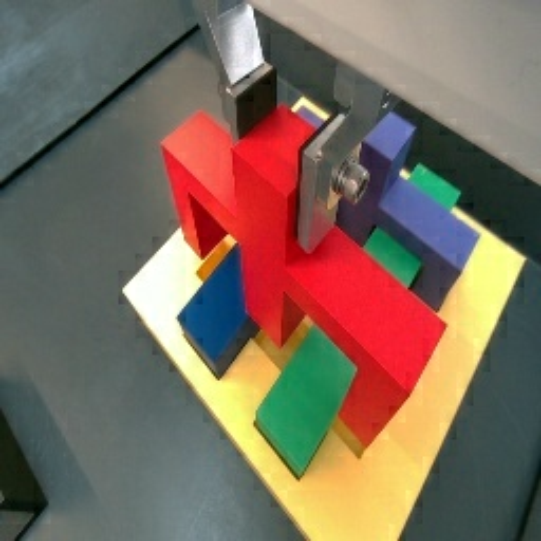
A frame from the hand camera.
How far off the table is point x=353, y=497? 5.4 centimetres
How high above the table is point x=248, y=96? 19.5 centimetres
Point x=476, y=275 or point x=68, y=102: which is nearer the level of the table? point x=68, y=102
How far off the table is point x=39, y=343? 0.0 centimetres
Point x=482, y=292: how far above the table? 5.4 centimetres
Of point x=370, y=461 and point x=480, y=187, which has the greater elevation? point x=370, y=461
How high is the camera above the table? 28.3 centimetres
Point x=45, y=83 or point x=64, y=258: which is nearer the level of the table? point x=64, y=258
